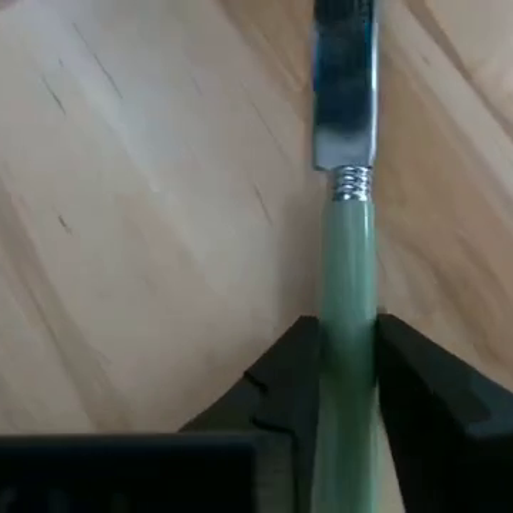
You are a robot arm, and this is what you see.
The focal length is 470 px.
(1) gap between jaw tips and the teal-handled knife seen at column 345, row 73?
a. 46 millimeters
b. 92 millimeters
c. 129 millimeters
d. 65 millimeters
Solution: d
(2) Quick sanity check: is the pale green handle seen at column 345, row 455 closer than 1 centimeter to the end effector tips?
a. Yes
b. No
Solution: b
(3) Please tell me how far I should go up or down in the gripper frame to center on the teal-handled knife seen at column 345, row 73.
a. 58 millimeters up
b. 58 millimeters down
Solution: a
